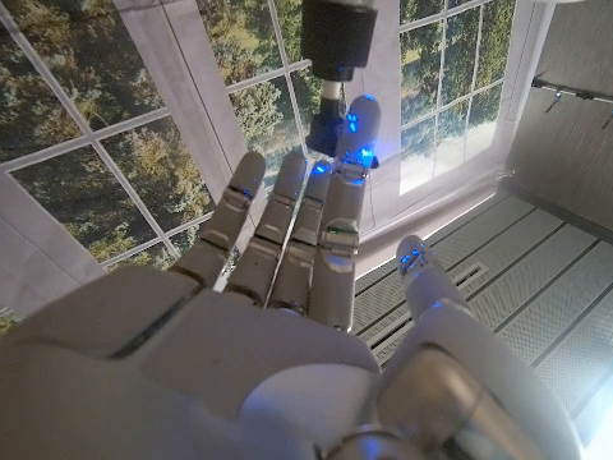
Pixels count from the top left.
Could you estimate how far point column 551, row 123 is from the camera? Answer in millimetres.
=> It's about 1641 mm away.
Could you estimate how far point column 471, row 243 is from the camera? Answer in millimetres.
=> It's about 1707 mm away.
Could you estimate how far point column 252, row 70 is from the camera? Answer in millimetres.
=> It's about 511 mm away.
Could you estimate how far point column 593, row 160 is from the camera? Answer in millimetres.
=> It's about 1520 mm away.
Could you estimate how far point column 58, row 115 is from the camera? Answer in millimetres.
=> It's about 438 mm away.
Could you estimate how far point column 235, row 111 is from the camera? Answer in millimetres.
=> It's about 532 mm away.
